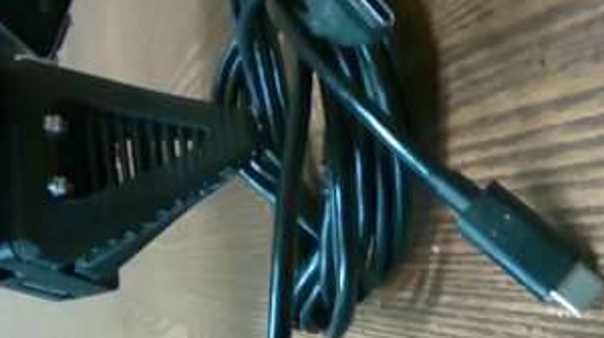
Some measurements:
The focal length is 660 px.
the plug at pixel [502, 224] range from camera: 125 millimetres
the plug at pixel [502, 224] span across: 11 millimetres
the plug at pixel [502, 224] size along longest axis: 30 millimetres
